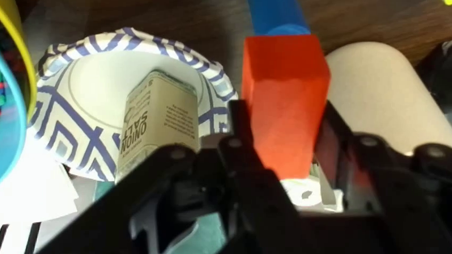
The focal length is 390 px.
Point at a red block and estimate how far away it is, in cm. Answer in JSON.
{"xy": [285, 75], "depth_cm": 13.9}
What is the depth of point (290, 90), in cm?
14.0
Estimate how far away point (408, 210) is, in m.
0.089
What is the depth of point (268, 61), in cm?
14.5
